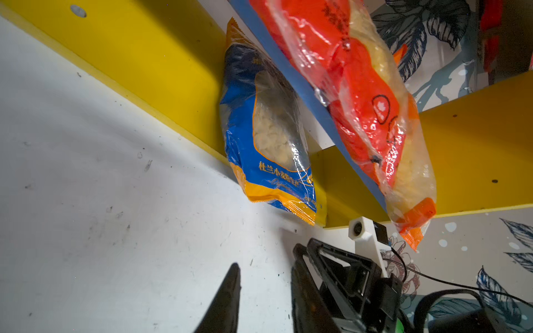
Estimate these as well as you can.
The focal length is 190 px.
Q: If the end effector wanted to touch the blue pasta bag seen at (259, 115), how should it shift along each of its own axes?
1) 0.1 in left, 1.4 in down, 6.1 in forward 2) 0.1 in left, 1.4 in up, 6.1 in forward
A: 2) 0.1 in left, 1.4 in up, 6.1 in forward
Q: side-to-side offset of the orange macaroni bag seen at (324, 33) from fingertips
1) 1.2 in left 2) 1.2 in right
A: 2) 1.2 in right
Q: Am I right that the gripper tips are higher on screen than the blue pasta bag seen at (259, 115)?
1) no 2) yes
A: 1) no
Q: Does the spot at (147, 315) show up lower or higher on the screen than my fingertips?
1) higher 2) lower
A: 2) lower
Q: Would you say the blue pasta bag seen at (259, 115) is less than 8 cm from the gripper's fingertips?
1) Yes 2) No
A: 2) No
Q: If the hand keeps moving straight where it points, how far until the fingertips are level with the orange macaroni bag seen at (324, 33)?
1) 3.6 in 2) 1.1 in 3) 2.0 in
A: 3) 2.0 in
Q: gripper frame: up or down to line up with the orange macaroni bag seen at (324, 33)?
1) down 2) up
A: 2) up
